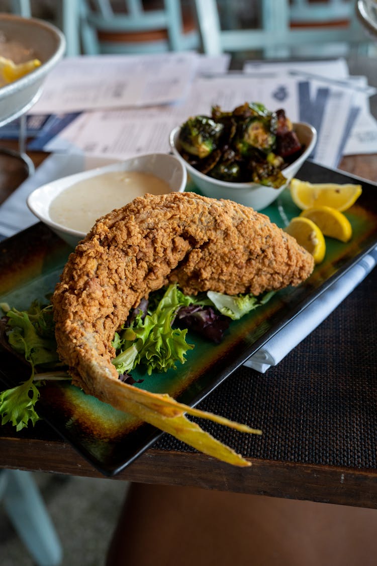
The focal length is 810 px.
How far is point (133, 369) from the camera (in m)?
0.621
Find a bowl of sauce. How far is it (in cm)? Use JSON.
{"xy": [103, 191], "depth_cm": 74.5}
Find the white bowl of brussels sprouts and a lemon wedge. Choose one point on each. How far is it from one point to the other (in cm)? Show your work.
White bowl of brussels sprouts: at (242, 155), depth ≈ 75.7 cm
Lemon wedge: at (323, 194), depth ≈ 75.9 cm
Offset across the image ≈ 8.5 cm
Depth offset = 75.9 − 75.7 = 0.2 cm
Straight-line distance = √(offset across the image² + depth offset²) = √(8.5² + 0.2²) = 8.5 cm
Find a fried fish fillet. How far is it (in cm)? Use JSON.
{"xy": [159, 262], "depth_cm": 63.0}
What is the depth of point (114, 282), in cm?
61.1
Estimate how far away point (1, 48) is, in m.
0.923
